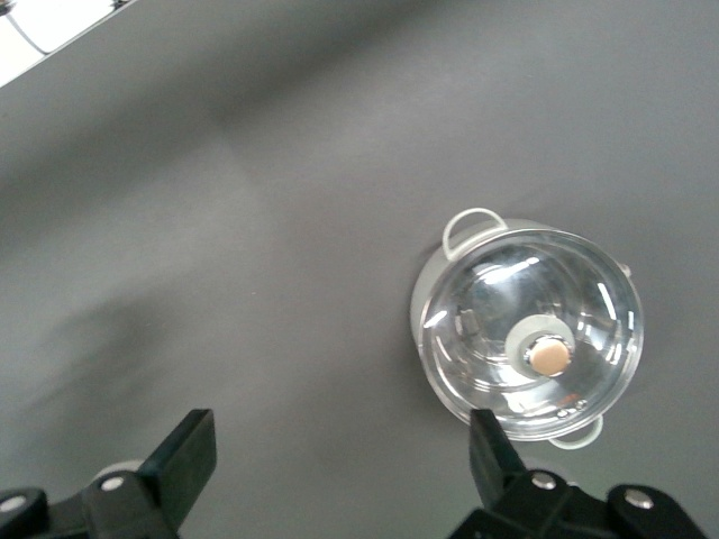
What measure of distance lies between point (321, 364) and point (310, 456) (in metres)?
0.147

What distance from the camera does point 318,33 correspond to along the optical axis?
1.820 feet

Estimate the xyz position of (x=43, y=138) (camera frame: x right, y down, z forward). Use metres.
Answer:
(-0.436, -0.181, 0.587)

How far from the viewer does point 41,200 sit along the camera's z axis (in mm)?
601

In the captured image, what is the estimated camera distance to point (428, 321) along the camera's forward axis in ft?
1.570

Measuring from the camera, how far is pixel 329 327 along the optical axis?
24.19 inches

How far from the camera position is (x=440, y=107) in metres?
0.562

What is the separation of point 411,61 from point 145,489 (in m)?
0.564

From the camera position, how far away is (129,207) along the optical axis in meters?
0.598

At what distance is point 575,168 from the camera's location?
56.8cm

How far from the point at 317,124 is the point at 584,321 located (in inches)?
16.55

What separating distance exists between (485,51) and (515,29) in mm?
44

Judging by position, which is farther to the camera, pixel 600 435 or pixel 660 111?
pixel 600 435

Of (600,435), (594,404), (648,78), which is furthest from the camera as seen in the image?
(600,435)

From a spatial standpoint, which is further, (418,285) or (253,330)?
(253,330)

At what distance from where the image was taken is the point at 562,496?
9.9 cm

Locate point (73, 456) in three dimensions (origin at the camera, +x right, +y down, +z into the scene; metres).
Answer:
(-0.445, 0.285, 0.662)

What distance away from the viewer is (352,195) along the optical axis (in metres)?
0.584

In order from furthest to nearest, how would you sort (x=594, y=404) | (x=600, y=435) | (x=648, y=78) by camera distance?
(x=600, y=435), (x=648, y=78), (x=594, y=404)

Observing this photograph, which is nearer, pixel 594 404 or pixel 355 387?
pixel 594 404

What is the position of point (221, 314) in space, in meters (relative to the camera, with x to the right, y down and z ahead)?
(-0.200, 0.062, 0.617)

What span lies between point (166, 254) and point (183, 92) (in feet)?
0.718

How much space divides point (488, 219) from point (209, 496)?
0.581 metres
